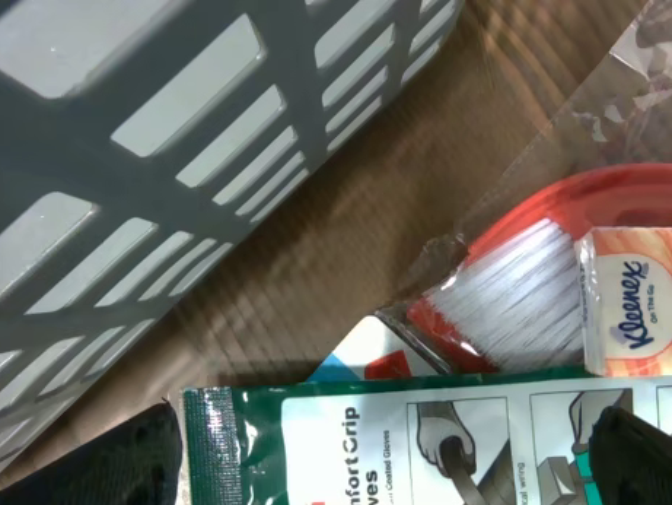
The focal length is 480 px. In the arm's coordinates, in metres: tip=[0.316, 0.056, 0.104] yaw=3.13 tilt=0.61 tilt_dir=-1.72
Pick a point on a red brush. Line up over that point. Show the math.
Red brush: pixel (502, 315)
Going straight down, the gripper lands at: (362, 383)
Gap right in the picture ≈ 0.060 m
Gap up in the picture ≈ 0.028 m
Picture right, in the arm's axes = (cos(yaw), sin(yaw)) = (cos(3.13), sin(3.13)) = (-1.000, 0.012)
Picture up, in the arm's axes = (-sin(yaw), cos(yaw)) = (-0.012, -1.000)
Move = gap right × picture right + gap up × picture up = 0.060 × (-1.000, 0.012) + 0.028 × (-0.012, -1.000) = (-0.060, -0.027) m
Goal = tip + move = (0.316, 0.056) + (-0.060, -0.027) = (0.256, 0.029) m
Distance to move = √((-0.060)² + (-0.027)²) = 0.066 m
Lined up to begin with (within 0.02 m)? 0.066 ≥ 0.02, so no
